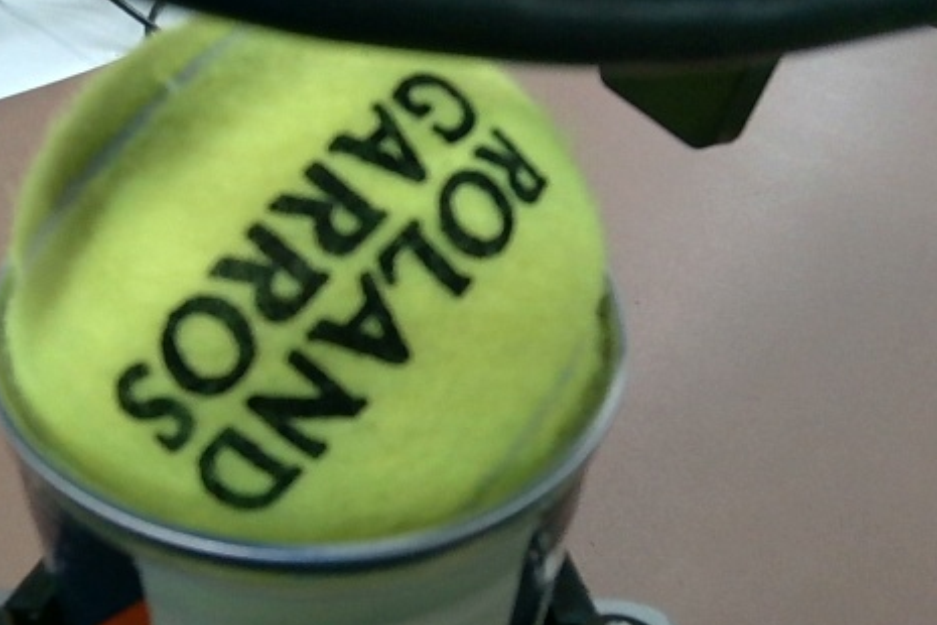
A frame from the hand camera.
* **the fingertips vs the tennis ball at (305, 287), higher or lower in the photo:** lower
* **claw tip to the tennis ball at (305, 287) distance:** 11.3 centimetres
